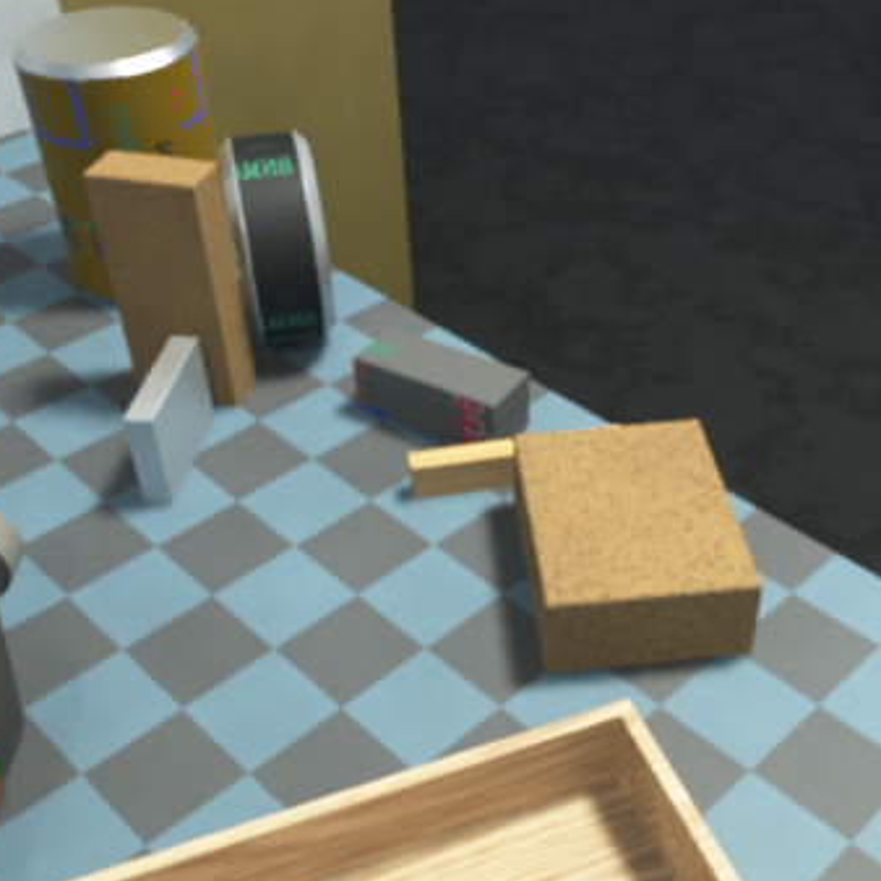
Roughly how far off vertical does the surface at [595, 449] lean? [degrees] 90 degrees
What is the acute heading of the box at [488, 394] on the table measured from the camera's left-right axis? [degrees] 34 degrees
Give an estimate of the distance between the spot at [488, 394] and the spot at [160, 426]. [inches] 4.7 in
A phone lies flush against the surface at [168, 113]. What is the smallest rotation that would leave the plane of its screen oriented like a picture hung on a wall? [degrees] 0 degrees
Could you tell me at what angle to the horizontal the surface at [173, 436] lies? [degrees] 90 degrees
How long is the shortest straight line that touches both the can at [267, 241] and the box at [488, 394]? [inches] 1.0 in
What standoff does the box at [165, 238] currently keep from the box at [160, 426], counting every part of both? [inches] 0.3 in
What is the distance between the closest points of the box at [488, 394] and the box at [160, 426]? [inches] 2.2 in
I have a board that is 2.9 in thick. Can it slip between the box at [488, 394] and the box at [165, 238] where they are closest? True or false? false
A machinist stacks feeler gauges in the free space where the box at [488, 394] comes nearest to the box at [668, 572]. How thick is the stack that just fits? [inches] 1.0 in
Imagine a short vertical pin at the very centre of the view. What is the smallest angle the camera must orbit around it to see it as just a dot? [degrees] 52 degrees
